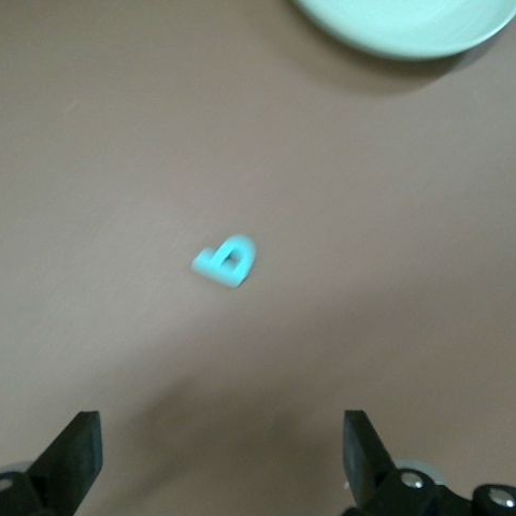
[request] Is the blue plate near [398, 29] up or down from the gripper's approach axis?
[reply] Up.
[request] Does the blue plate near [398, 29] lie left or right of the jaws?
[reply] Right.
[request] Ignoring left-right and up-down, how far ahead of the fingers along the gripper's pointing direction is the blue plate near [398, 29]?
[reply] 0.150 meters.
